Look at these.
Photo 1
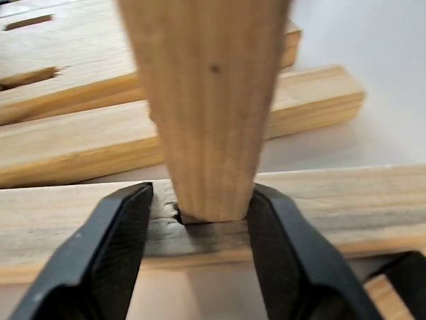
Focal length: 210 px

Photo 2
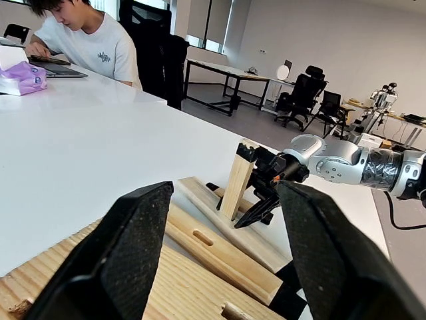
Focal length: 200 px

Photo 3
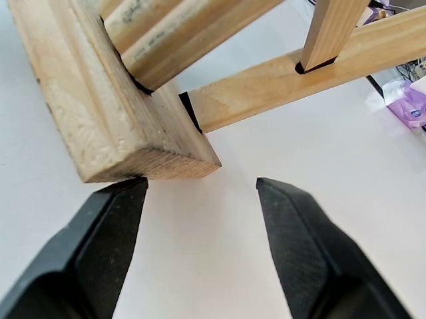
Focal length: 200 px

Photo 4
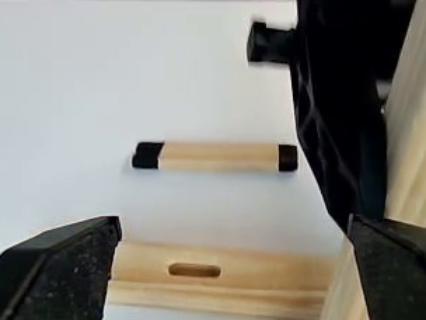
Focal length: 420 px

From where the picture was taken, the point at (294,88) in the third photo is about 13.9cm away.
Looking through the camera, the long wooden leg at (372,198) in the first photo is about 10.0cm away.
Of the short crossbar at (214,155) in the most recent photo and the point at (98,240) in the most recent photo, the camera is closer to the point at (98,240) in the most recent photo.
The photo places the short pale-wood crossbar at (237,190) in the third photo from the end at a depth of 27.3cm.
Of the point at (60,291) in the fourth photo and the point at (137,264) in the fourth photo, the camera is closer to the point at (60,291) in the fourth photo.
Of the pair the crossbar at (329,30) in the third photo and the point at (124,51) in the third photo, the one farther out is the crossbar at (329,30) in the third photo.
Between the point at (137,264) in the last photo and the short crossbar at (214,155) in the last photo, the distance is 11.7cm.
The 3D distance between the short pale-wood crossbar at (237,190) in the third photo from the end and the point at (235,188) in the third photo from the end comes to 0.4cm.
